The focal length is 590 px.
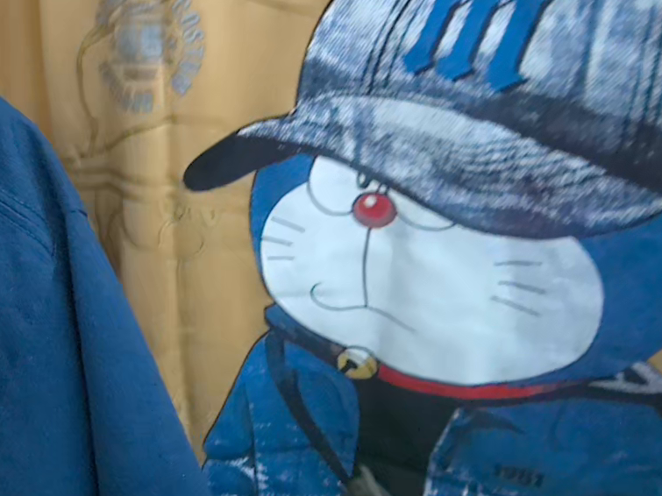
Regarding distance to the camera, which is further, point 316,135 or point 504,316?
point 504,316

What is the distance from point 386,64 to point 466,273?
75 mm

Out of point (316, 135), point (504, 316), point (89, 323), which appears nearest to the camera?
point (89, 323)

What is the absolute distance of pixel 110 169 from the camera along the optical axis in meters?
0.207

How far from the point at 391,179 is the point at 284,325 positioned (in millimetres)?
65

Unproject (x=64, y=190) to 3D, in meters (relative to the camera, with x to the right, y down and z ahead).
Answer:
(-0.091, -0.018, 0.189)

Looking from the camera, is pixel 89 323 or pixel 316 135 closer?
pixel 89 323

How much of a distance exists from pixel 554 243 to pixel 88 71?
17.0 centimetres

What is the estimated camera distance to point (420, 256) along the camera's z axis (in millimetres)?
237

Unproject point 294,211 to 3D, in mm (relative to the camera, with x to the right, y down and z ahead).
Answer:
(-15, -13, 229)

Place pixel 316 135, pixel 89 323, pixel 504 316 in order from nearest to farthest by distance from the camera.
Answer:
pixel 89 323 → pixel 316 135 → pixel 504 316

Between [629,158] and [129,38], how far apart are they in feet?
0.541

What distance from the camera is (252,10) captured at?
204mm

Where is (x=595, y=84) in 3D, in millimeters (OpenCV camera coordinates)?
(76, -49, 219)

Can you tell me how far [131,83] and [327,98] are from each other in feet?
0.231

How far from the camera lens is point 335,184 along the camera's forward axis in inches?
9.01

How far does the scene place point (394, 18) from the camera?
8.31 inches

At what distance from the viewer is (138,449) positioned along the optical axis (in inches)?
8.35

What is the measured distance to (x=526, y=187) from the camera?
22.9 cm

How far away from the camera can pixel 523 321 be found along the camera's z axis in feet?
0.807

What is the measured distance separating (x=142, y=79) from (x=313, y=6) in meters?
0.064

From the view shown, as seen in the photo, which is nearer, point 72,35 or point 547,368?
point 72,35

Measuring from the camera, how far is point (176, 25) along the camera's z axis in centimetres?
19.7
